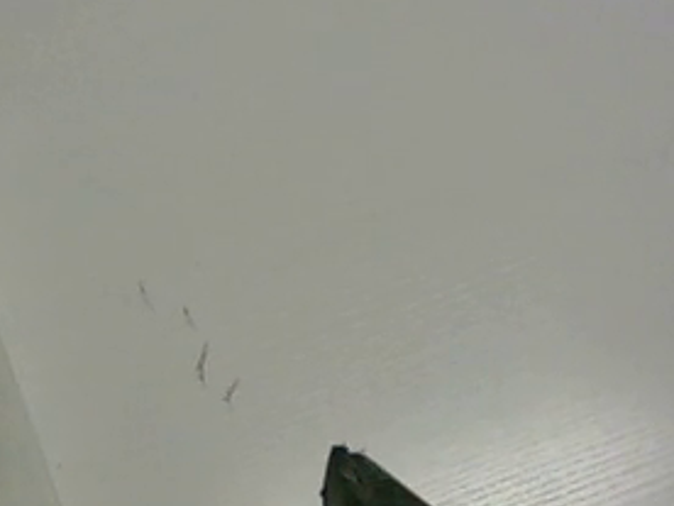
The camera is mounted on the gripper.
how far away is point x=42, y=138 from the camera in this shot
approx. 426 mm
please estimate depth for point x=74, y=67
approx. 443 mm
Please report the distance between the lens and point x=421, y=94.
approx. 473 mm
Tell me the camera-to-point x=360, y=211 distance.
approx. 443 mm
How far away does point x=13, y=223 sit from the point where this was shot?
approx. 407 mm
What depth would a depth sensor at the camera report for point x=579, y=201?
approx. 466 mm
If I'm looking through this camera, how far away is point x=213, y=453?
approx. 386 mm
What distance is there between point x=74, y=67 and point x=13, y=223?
approx. 84 mm
